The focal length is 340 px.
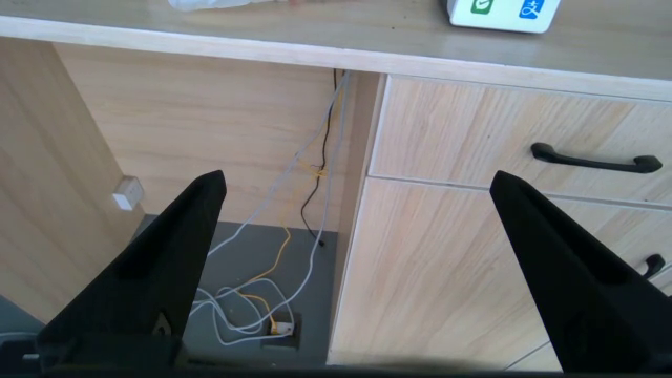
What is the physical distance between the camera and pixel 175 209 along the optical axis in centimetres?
10.0

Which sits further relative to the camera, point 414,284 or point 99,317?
point 414,284

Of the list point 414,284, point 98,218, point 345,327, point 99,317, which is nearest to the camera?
point 99,317

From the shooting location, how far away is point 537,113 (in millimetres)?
303

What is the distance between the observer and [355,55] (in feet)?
0.907

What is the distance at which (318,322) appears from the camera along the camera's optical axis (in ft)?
3.800

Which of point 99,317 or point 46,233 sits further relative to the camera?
point 46,233

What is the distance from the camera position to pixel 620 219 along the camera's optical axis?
0.404m

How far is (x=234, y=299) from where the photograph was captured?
1.191 meters

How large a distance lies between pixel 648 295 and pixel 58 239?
123.9cm

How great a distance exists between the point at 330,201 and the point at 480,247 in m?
0.798

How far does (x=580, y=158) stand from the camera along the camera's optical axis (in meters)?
0.337

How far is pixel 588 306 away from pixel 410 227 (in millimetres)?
366

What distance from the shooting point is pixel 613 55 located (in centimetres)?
29.7

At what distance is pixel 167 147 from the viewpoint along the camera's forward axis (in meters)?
1.123

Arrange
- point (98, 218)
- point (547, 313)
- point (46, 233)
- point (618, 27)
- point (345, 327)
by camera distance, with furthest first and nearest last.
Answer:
point (98, 218) > point (46, 233) > point (345, 327) > point (618, 27) > point (547, 313)

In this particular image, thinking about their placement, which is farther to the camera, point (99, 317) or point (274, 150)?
point (274, 150)

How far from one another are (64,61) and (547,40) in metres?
1.112

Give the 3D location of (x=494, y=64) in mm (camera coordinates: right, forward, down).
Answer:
(124, 275, -103)

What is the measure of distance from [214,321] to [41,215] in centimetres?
56.5

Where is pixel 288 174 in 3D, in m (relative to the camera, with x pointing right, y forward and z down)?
(-0.156, 1.160, -0.071)

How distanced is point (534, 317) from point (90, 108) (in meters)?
1.242

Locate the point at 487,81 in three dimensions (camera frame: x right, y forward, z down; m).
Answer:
(0.122, 0.282, -0.093)
